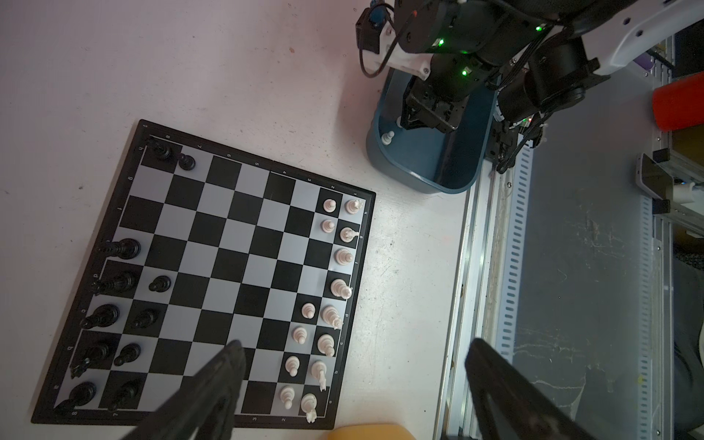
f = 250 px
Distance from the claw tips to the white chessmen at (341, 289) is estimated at 7.8 inches.
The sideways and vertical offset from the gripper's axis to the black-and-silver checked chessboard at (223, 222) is 5.7 inches left and 1.8 inches down.
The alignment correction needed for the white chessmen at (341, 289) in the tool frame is 0.5 inches left and 4.5 inches down.
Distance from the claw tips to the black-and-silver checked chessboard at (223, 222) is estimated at 9.5 inches.
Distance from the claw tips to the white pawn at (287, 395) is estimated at 9.4 inches.
